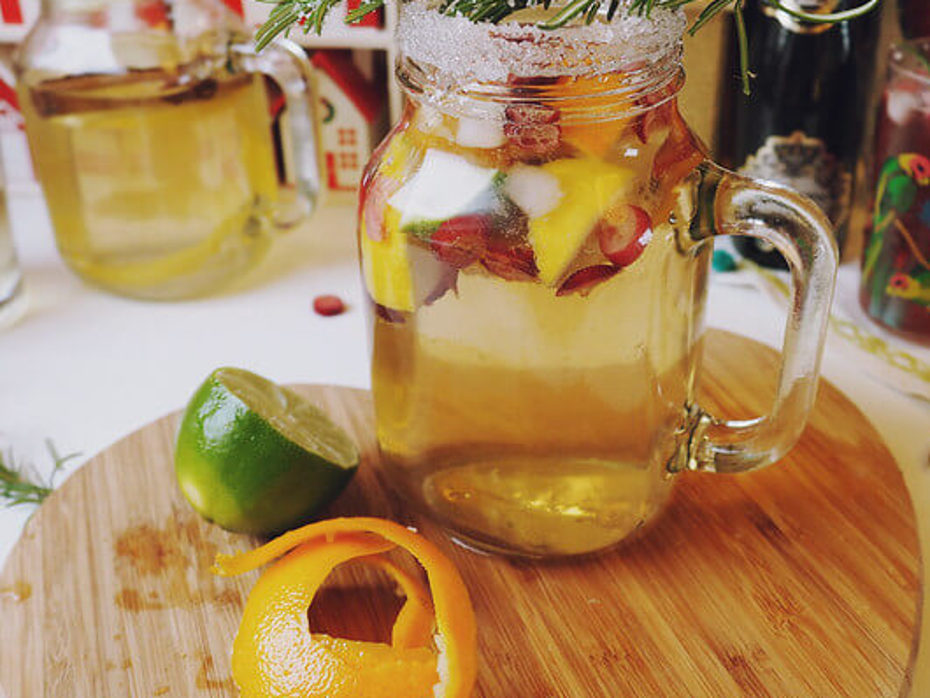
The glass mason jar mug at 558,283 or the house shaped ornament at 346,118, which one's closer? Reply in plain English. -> Out of the house shaped ornament at 346,118 and the glass mason jar mug at 558,283, closest to the camera is the glass mason jar mug.
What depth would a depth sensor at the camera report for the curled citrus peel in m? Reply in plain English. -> From the viewpoint of this photo, the curled citrus peel is 0.406 meters away.
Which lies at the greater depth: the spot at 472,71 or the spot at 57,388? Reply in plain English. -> For the spot at 472,71 versus the spot at 57,388, the deeper object is the spot at 57,388.
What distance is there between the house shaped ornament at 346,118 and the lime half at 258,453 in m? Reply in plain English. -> The distance of the house shaped ornament at 346,118 from the lime half at 258,453 is about 0.254 meters.
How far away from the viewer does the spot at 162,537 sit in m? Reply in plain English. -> Seen from the camera, the spot at 162,537 lies at a depth of 0.476 meters.
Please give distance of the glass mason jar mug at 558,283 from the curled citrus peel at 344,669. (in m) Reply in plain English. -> The straight-line distance between the glass mason jar mug at 558,283 and the curled citrus peel at 344,669 is 0.106 meters.
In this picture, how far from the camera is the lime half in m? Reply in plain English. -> In camera coordinates, the lime half has a depth of 0.453 meters.
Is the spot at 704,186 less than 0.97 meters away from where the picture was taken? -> Yes
